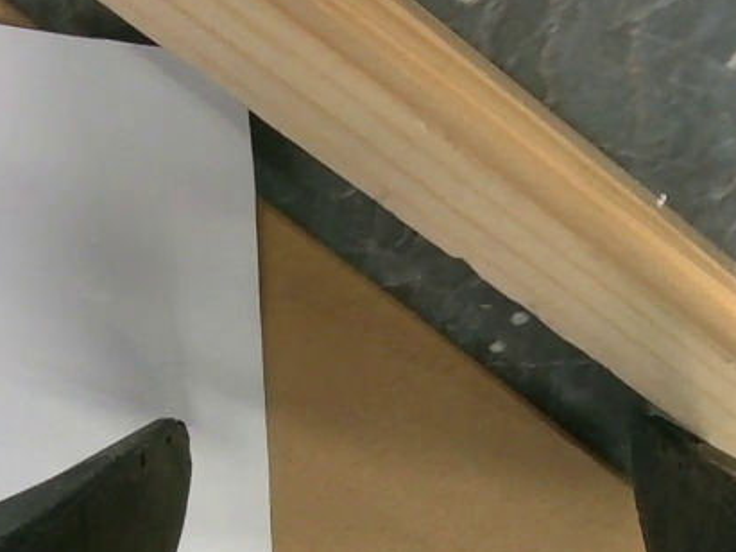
How far back from the lens is the spot at pixel [518, 237]? Use inches. A rough figure will do.
Answer:
From the lens, the spot at pixel [518, 237] is about 4 in away.
Of the spot at pixel [117, 85] and the spot at pixel [51, 491], which one is farther from the camera?
Answer:
Of the pair the spot at pixel [51, 491] and the spot at pixel [117, 85], the one farther out is the spot at pixel [117, 85].
ok so the spot at pixel [686, 379] and the spot at pixel [208, 273], which one is further away from the camera in this shot
Answer:
Of the spot at pixel [686, 379] and the spot at pixel [208, 273], the one with the larger depth is the spot at pixel [208, 273].
Distance of the spot at pixel [355, 312] from the lens? Use inches. A rough figure will do.
Answer:
The spot at pixel [355, 312] lies at roughly 6 in from the camera.
Work out how far the spot at pixel [51, 491] is from the spot at pixel [208, 273]. Use inches. A rough figure will do.
Answer:
From the spot at pixel [51, 491] to the spot at pixel [208, 273] it is 2 in.
Let me check the distance from the spot at pixel [271, 196] to the spot at pixel [117, 85]. Use inches. A rough figure will do.
Answer:
Taking depth into account, the spot at pixel [271, 196] and the spot at pixel [117, 85] are 1 in apart.
Is the spot at pixel [271, 196] less than 2.9 in from the camera? Answer yes or no.
Answer:
No.
What is the distance between the spot at pixel [355, 312] and the spot at pixel [686, 379], measured point to point? Use inches. A rough figure will do.
Answer:
The distance of the spot at pixel [355, 312] from the spot at pixel [686, 379] is about 2 in.
